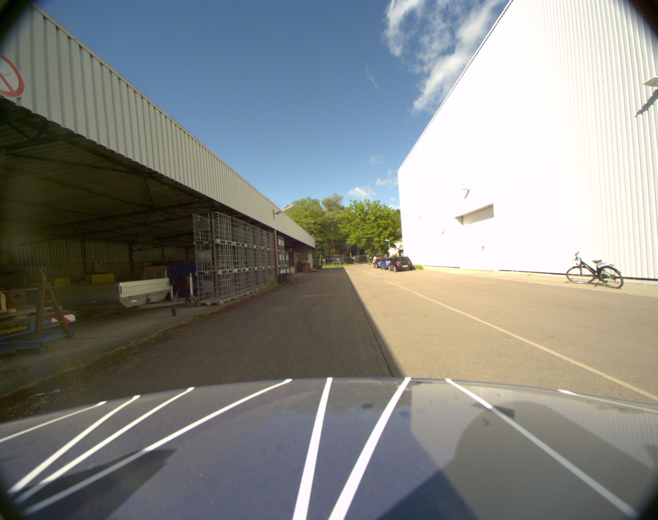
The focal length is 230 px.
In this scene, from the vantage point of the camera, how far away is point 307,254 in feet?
141

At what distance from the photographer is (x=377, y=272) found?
84.0ft

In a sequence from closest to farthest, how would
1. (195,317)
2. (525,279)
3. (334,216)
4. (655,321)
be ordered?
(655,321) < (195,317) < (525,279) < (334,216)

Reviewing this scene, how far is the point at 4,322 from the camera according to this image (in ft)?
13.0

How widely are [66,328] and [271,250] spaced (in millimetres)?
11046

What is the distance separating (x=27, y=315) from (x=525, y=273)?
18.2 m

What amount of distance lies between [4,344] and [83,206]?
34.9 feet

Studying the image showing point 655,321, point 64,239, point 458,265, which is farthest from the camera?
point 458,265

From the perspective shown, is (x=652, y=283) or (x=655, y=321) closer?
(x=655, y=321)

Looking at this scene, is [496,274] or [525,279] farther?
[496,274]

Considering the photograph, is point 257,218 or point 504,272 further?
point 504,272

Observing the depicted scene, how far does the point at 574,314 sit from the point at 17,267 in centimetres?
2466

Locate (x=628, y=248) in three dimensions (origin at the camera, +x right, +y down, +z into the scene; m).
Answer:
(10.23, -0.49, 7.94)

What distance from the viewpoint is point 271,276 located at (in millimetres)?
15960

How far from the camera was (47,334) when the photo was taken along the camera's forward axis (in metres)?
4.17

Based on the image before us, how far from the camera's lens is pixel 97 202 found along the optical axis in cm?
1088

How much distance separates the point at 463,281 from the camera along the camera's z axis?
12793 millimetres

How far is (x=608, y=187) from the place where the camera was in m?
8.40

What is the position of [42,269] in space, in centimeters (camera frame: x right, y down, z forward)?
(-1813, 44, 1454)

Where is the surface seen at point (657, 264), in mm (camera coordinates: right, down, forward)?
(10247, 76, 7227)

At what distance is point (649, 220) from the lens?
735 centimetres

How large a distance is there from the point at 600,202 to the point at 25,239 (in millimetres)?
28929

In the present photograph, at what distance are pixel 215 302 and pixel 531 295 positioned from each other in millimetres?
11548
